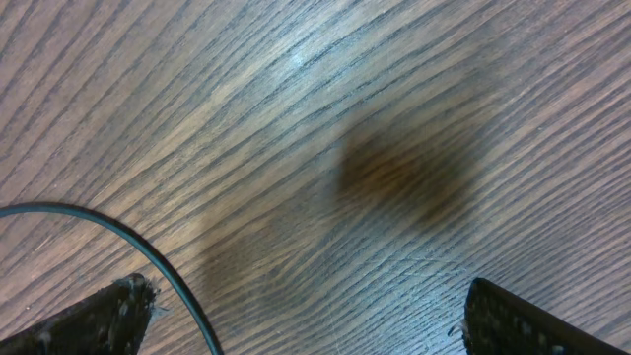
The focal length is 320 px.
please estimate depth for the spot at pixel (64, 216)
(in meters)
approx. 0.149 meters
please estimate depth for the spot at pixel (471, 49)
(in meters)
approx. 0.115 meters
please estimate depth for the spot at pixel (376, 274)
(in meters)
approx. 0.134 meters
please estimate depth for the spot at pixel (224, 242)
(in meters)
approx. 0.141 meters
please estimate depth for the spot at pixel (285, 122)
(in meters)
approx. 0.129 meters
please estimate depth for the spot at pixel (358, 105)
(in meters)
approx. 0.124 meters
